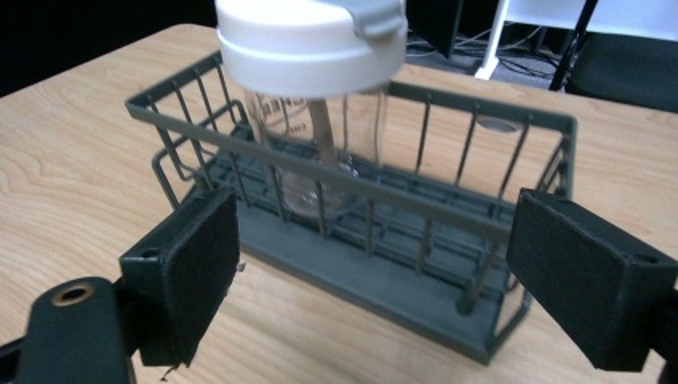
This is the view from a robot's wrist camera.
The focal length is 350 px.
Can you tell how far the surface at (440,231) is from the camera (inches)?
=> 8.5 in
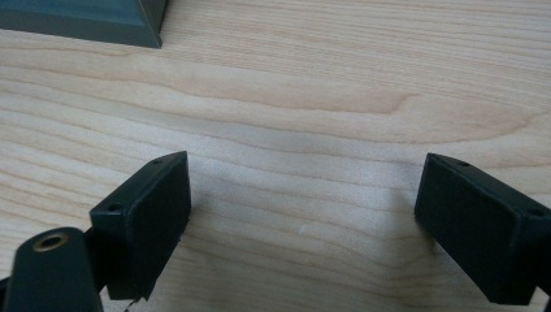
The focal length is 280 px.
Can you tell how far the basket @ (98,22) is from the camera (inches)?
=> 5.2 in
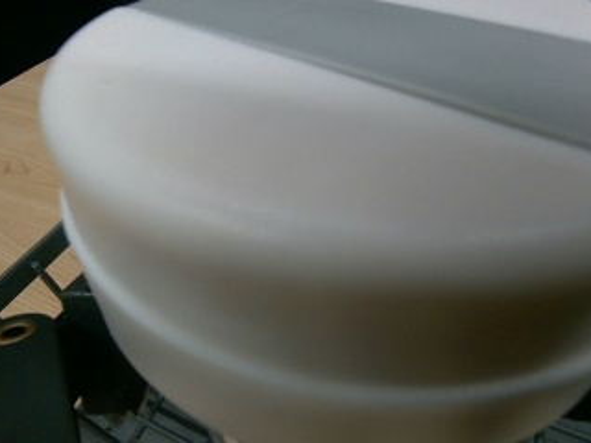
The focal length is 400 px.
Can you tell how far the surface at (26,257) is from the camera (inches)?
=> 5.4 in
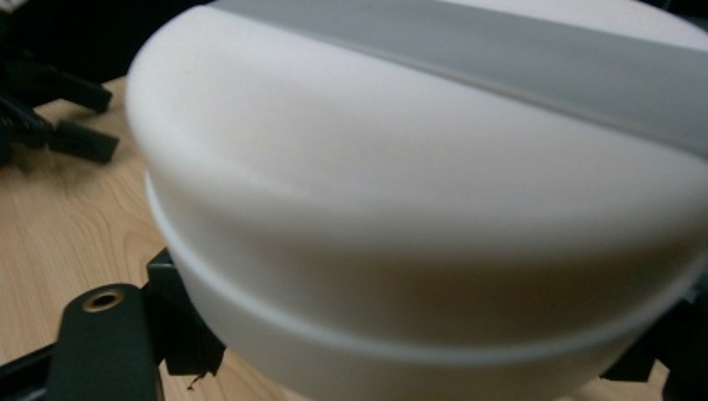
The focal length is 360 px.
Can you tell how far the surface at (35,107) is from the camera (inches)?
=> 12.2 in
